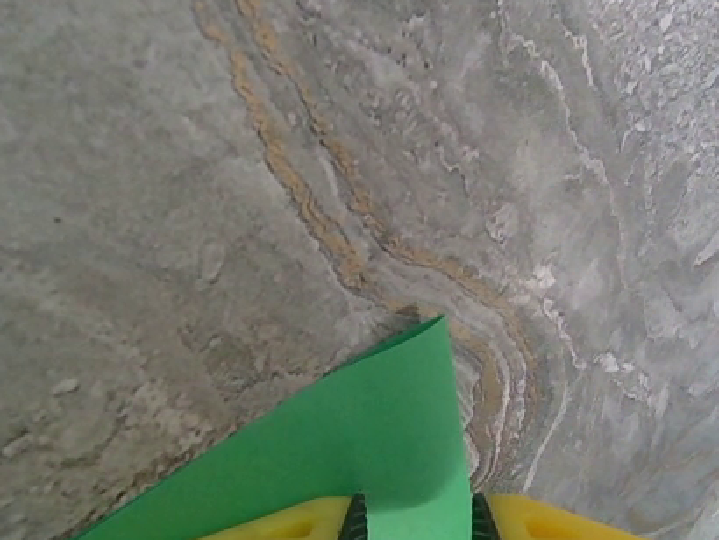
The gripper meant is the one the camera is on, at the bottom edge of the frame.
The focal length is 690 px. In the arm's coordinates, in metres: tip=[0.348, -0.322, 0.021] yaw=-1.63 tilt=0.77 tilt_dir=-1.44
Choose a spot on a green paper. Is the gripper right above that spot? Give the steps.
Green paper: pixel (374, 430)
Spot straight below the gripper: (387, 510)
Error right in the picture: about -0.002 m
Error up in the picture: about 0.014 m
Picture right, in the arm's axes = (cos(yaw), sin(yaw)) = (cos(-1.63), sin(-1.63)) = (-0.059, -0.998)
Picture up, in the arm's axes = (-sin(yaw), cos(yaw)) = (0.998, -0.059)
Move = error right * picture right + error up * picture up = -0.002 * (-0.059, -0.998) + 0.014 * (0.998, -0.059) = (0.014, 0.001) m
New position = tip + move = (0.348, -0.322) + (0.014, 0.001) = (0.362, -0.321) m
Length of the move = sqrt(0.014^2 + 0.001^2) = 0.014 m
Lined up (within 0.02 m)? 0.014 < 0.02, so yes
